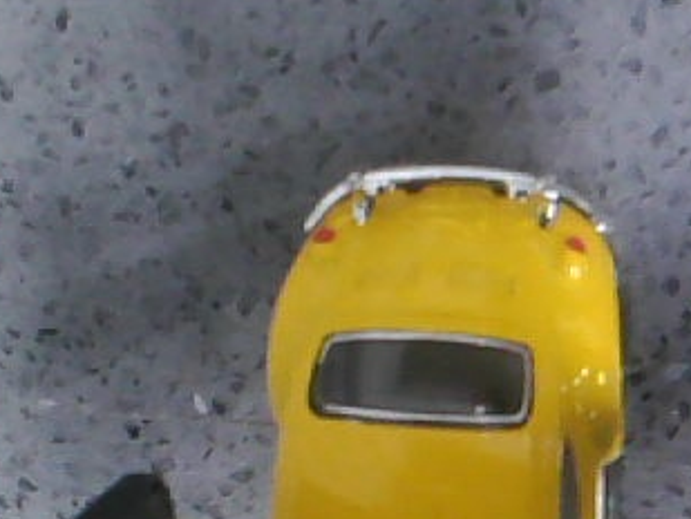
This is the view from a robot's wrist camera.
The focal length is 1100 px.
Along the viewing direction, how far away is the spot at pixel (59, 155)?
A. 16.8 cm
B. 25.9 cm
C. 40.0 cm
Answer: A
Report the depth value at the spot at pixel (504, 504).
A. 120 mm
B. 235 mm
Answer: A
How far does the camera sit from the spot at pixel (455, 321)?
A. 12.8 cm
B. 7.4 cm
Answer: A
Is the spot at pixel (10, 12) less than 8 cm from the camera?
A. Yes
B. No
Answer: B
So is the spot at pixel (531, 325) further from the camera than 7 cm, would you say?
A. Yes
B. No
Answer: A
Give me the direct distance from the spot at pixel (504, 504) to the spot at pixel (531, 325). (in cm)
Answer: 2.1 cm
